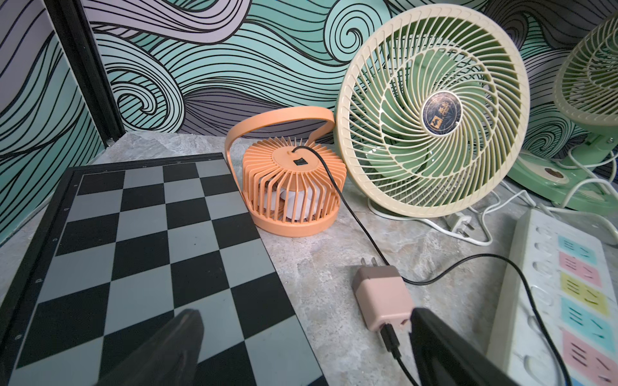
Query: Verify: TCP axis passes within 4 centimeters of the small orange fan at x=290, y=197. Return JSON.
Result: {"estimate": true}
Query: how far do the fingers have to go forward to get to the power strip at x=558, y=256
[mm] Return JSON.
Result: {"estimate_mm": 127}
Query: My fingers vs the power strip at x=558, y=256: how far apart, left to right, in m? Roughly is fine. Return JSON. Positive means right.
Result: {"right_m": 0.29}
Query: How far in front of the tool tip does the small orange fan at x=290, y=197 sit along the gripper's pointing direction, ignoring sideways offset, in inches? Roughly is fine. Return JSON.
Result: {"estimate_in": 5}
